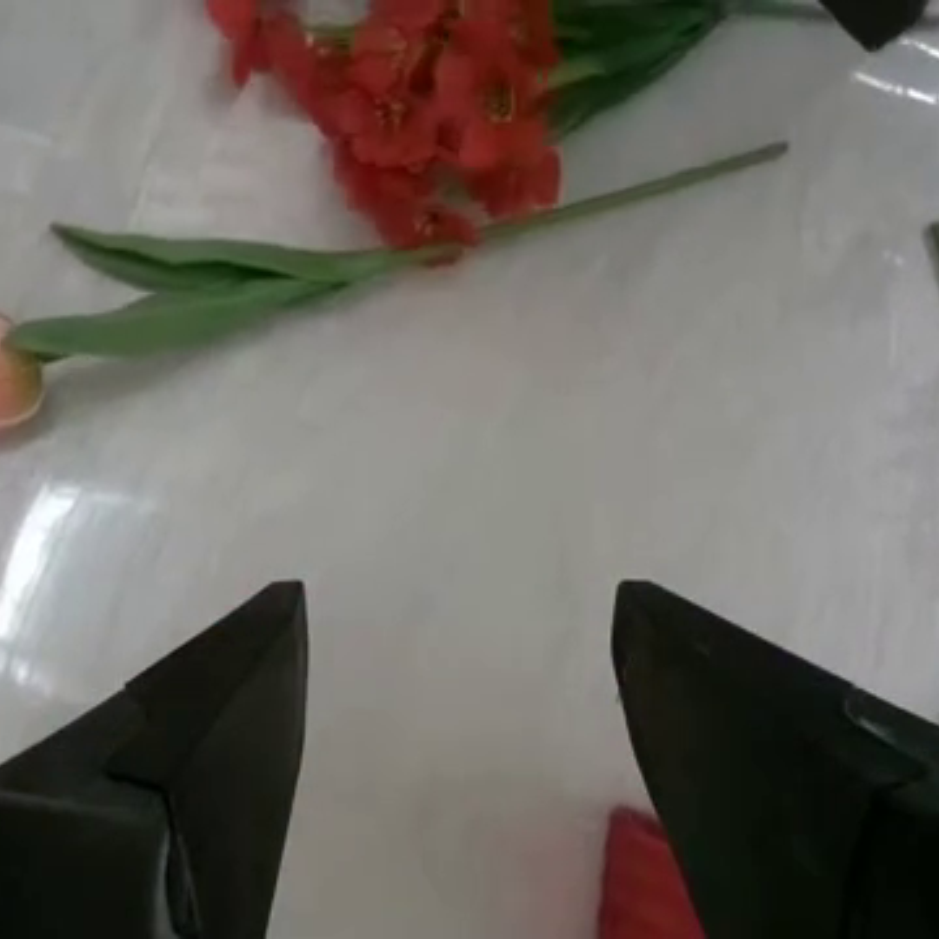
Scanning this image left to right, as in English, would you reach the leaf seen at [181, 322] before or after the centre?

before

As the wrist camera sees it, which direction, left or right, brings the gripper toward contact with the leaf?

left

